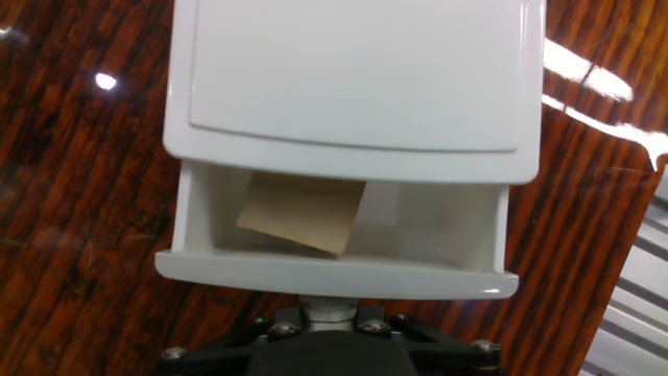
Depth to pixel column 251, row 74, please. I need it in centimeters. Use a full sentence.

Along the camera's viewing axis, pixel column 251, row 74 is 18.0 centimetres out.

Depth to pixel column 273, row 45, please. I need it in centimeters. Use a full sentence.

Along the camera's viewing axis, pixel column 273, row 45 is 18.1 centimetres out.

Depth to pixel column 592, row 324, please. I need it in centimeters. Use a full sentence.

Along the camera's viewing axis, pixel column 592, row 324 is 40.6 centimetres out.

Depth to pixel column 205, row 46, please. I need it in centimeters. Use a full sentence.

Along the camera's viewing axis, pixel column 205, row 46 is 18.0 centimetres out.

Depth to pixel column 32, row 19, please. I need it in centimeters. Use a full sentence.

Along the camera's viewing axis, pixel column 32, row 19 is 39.4 centimetres out.

